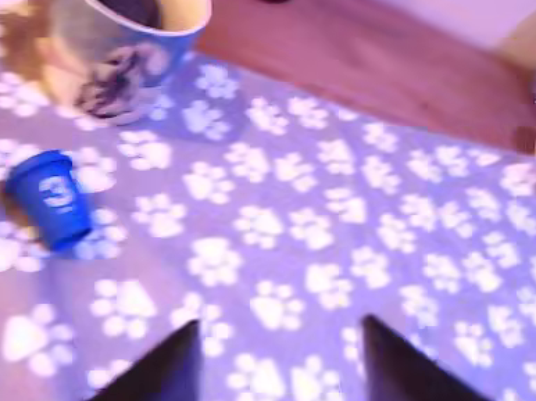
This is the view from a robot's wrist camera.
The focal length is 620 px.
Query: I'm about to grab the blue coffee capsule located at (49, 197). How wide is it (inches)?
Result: 1.1
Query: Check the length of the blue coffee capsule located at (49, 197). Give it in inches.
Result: 1.8
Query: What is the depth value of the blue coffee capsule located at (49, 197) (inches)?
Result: 11.8
